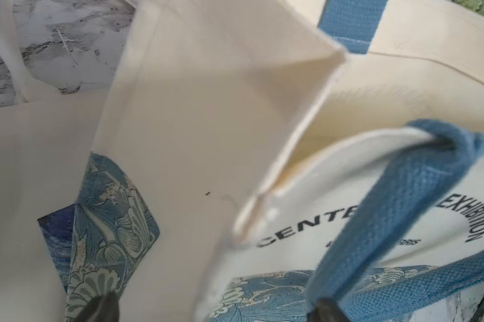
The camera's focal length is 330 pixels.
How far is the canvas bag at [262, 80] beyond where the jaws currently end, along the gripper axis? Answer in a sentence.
To be level with the canvas bag at [262, 80], the gripper must still advance 9 mm.

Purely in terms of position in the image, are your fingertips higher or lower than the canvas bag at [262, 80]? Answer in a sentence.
The fingertips are lower in the image.

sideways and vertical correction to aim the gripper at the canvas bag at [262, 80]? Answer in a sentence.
Lining the jaws up with the canvas bag at [262, 80] requires a translation of 12 mm right and 61 mm up.

